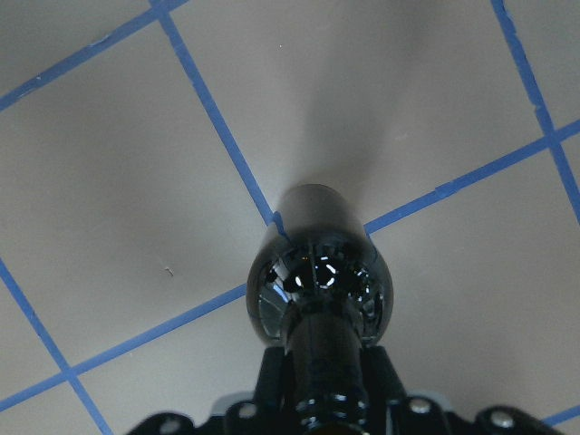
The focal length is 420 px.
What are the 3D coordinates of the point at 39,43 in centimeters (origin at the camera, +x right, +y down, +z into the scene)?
(-21.1, -14.1, 34.3)

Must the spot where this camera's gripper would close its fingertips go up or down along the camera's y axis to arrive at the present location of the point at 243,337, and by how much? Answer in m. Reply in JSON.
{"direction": "down", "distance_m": 0.053}

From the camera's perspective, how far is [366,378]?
14.0 centimetres

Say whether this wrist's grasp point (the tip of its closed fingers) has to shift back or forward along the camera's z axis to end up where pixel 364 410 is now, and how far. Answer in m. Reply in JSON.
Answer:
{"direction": "back", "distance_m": 0.043}

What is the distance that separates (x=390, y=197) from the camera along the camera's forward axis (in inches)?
14.05

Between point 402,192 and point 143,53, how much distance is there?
244mm

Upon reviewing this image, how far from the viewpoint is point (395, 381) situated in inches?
5.10

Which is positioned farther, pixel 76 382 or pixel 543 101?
pixel 76 382

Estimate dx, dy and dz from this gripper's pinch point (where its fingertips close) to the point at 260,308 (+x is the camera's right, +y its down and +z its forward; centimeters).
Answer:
(-2.7, -1.7, 3.2)

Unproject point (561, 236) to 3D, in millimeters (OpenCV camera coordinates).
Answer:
(228, 18, 358)

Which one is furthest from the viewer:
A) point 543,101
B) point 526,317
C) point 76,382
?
point 76,382

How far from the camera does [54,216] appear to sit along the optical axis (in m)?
0.369

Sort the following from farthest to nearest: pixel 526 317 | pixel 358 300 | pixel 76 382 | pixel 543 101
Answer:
1. pixel 76 382
2. pixel 526 317
3. pixel 543 101
4. pixel 358 300

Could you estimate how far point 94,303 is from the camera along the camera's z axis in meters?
0.383

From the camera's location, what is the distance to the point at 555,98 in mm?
338

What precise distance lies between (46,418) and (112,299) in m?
0.146

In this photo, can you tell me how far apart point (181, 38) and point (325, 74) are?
0.120 meters

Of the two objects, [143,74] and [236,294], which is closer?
[143,74]

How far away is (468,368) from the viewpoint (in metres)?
0.383

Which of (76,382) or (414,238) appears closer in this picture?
(414,238)

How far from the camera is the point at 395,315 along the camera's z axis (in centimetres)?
37.6

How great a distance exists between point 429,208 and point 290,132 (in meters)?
0.135

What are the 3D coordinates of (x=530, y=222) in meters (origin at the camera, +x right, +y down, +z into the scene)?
(0.201, 0.007, 0.357)

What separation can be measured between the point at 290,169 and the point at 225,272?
0.356 ft

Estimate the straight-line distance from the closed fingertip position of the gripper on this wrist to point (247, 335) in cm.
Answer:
23.6

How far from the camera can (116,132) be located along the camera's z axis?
354 mm
